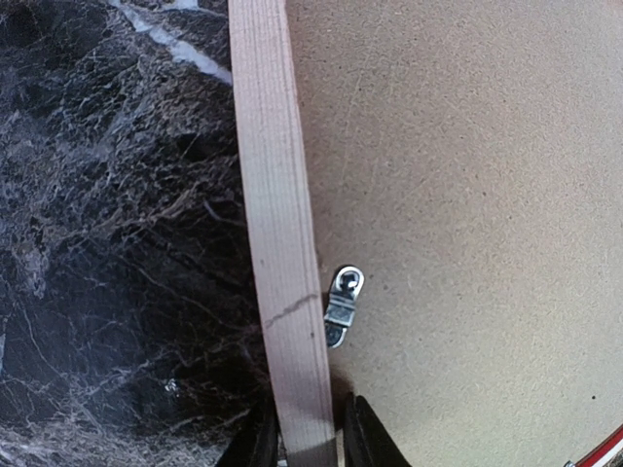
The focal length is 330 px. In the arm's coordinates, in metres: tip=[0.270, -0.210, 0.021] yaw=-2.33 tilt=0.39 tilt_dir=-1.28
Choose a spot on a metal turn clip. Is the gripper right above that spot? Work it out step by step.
Metal turn clip: at (347, 284)
Where the gripper would land: (311, 411)
Gap right in the picture ≈ 0.013 m
Gap up in the picture ≈ 0.039 m
Picture right, in the arm's axes = (cos(yaw), sin(yaw)) = (cos(-2.33), sin(-2.33)) = (-0.688, -0.725)
Picture up, in the arm's axes = (-sin(yaw), cos(yaw)) = (0.725, -0.688)
Move = gap right × picture right + gap up × picture up = 0.013 × (-0.688, -0.725) + 0.039 × (0.725, -0.688) = (0.019, -0.036) m
New position = tip + move = (0.270, -0.210) + (0.019, -0.036) = (0.289, -0.246) m
Length of the move = √(0.019² + (-0.036)²) = 0.041 m
Lined up (within 0.02 m)? 0.041 ≥ 0.02, so no
